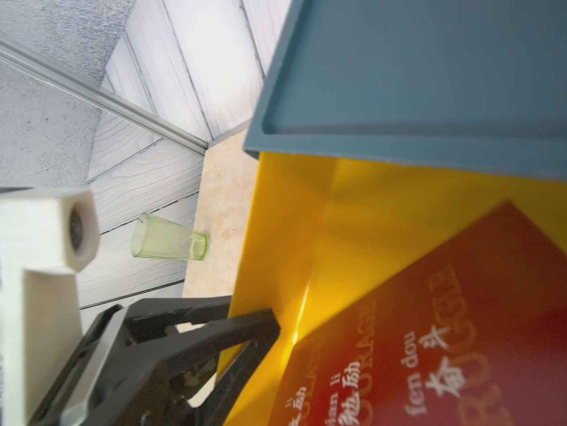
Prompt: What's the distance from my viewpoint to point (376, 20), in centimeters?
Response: Estimated at 7.9 cm.

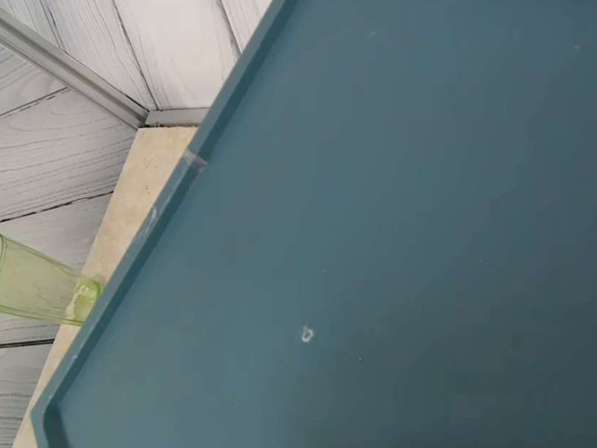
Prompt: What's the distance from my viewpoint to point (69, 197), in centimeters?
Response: Estimated at 69.2 cm.

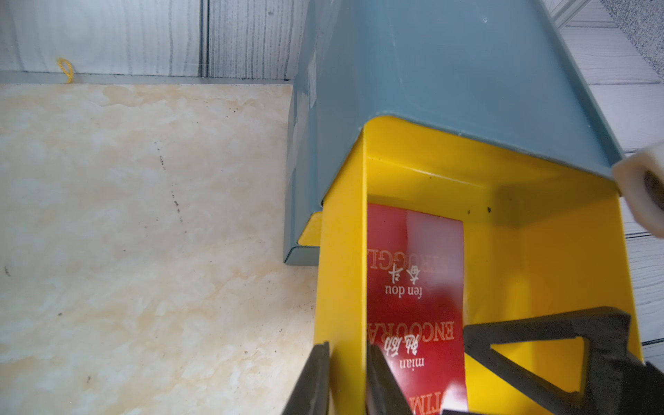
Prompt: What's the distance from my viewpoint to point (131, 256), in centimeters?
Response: Estimated at 22.2 cm.

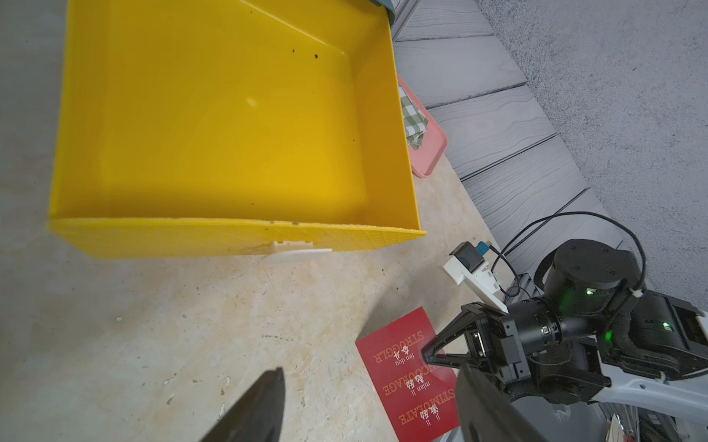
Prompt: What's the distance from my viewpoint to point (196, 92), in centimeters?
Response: Estimated at 17.5 cm.

